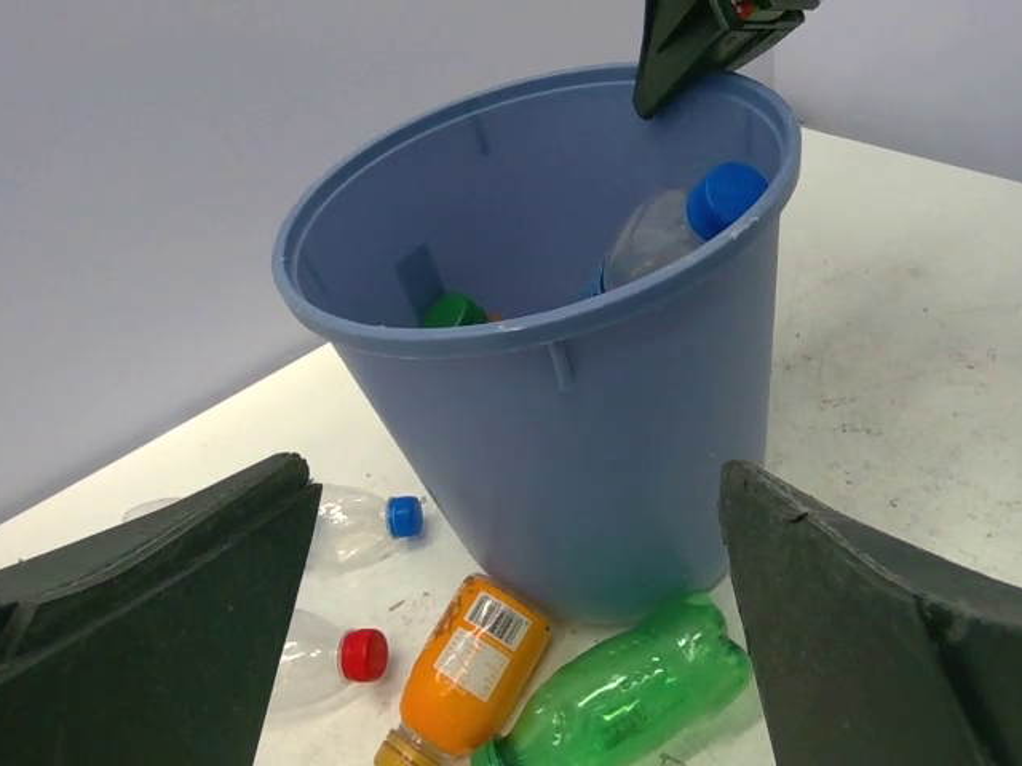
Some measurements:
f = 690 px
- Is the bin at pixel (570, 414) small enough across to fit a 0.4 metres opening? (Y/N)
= Y
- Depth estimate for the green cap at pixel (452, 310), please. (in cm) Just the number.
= 45.4
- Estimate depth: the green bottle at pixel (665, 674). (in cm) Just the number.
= 37.1
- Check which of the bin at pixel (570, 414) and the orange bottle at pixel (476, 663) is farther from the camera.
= orange bottle
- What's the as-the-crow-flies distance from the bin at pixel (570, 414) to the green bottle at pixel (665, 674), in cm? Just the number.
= 17.6
